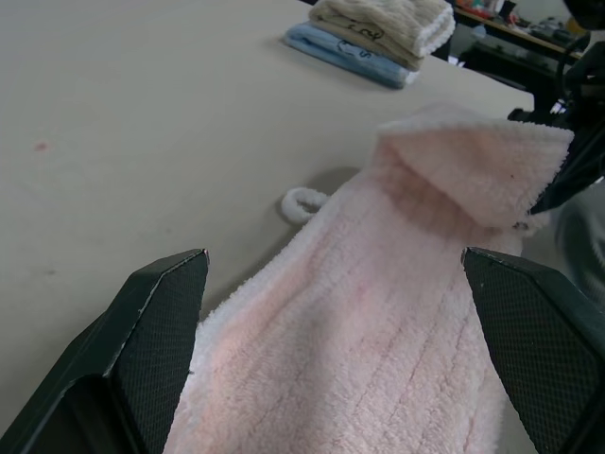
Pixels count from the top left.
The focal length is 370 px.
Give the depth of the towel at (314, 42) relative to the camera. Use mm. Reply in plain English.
Seen from the camera, the towel at (314, 42) lies at a depth of 475 mm.
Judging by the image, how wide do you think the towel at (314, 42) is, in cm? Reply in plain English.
Edge to edge, the towel at (314, 42) spans 2.9 cm.
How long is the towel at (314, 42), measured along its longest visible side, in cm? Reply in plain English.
The physical length of the towel at (314, 42) comes to roughly 17.0 cm.
